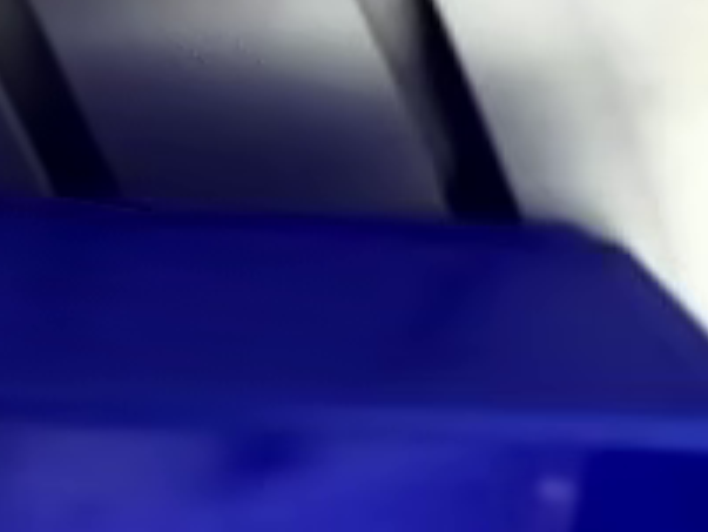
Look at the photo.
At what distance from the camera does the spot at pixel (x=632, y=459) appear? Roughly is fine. About 182mm from the camera.
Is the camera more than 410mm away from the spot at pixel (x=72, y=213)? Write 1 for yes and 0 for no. 0
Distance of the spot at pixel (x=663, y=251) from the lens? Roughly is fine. Approximately 195mm.
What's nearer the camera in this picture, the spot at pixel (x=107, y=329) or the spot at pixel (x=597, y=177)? Closer: the spot at pixel (x=107, y=329)
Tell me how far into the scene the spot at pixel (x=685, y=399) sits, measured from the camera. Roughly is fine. I'd estimate 128mm.
